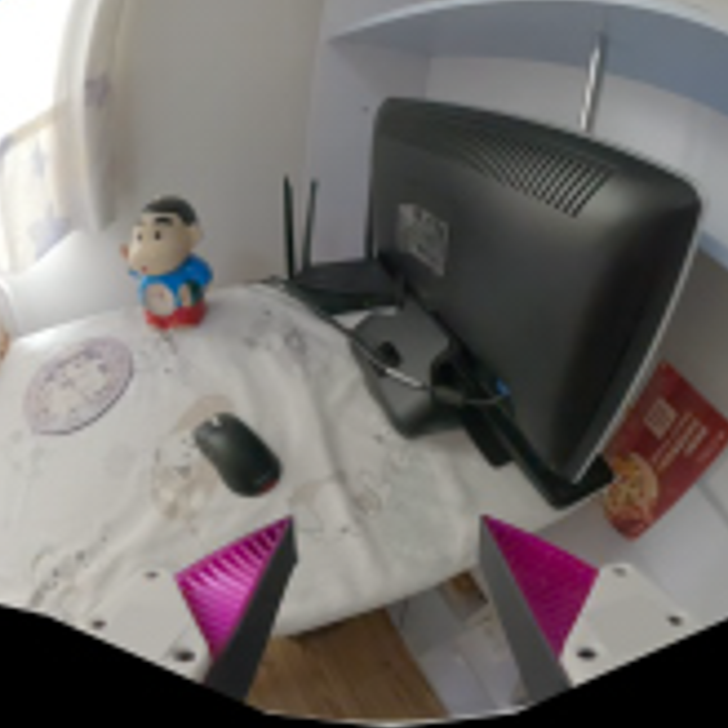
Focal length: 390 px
distance the red packet near x=668, y=450 and the black monitor near x=539, y=237
Options: 17in | 8in
17in
distance the router near x=339, y=286 and the dark computer mouse near x=233, y=450
Options: 34in | 75in | 16in
16in
distance the white marble-look table near x=95, y=503 and pixel x=432, y=370
Options: 11in | 18in
18in
distance pixel x=215, y=113 and the round clock-like disc near x=77, y=388
Options: 14in | 25in
25in
distance pixel x=561, y=432 and pixel x=499, y=326
No need to be exact.
5in
